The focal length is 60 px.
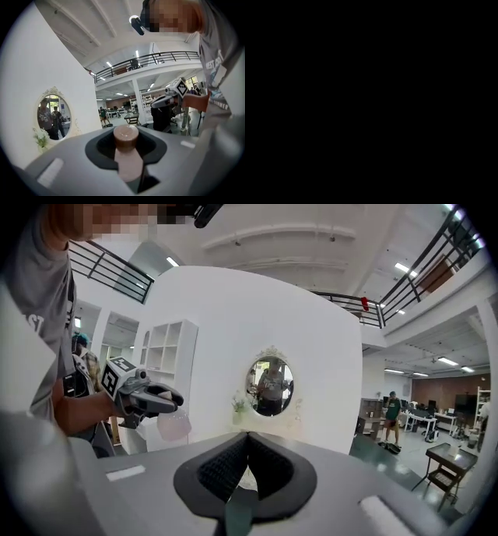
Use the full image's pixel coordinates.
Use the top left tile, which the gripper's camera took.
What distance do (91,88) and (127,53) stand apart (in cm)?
428.2

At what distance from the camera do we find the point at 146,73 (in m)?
2.695

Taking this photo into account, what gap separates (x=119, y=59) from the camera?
4.313m

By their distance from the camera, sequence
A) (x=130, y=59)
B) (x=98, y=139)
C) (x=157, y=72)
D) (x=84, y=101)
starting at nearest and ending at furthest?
(x=98, y=139) → (x=84, y=101) → (x=157, y=72) → (x=130, y=59)

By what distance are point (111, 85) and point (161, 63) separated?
2979mm

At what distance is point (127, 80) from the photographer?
2.898 m

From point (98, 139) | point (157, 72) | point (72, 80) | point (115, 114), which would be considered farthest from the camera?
point (115, 114)

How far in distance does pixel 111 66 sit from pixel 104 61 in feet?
5.300

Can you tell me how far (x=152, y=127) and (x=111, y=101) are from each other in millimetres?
4751

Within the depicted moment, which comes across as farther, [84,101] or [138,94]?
[138,94]

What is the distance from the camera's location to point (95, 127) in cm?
113.4

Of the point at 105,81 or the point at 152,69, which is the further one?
the point at 105,81

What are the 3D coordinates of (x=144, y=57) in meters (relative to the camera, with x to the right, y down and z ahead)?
(1.280, -2.545, 3.044)

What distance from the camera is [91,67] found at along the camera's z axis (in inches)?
176.00

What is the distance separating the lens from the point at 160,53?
2.550 metres

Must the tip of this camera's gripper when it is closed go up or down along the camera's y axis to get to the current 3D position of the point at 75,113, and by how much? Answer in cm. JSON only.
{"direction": "down", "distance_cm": 18.8}

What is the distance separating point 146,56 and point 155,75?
4.315ft

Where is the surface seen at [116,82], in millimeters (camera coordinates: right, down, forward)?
(-412, -895, 3052)

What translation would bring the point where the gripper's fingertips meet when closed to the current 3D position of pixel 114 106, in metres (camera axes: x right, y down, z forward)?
(-0.966, 0.786, 5.882)

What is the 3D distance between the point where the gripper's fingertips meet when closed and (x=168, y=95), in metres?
0.256

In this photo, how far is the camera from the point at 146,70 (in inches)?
104.76

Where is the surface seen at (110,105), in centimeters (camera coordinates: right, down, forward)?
(-138.5, 69.2, 607.9)

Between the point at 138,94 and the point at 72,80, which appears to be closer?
the point at 72,80

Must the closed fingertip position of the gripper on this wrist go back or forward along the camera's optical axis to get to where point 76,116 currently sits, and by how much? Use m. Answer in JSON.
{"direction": "forward", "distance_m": 0.662}

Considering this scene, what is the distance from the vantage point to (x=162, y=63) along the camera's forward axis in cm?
245.0

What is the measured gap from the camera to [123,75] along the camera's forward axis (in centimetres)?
289.1

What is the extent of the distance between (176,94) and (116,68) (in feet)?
11.895
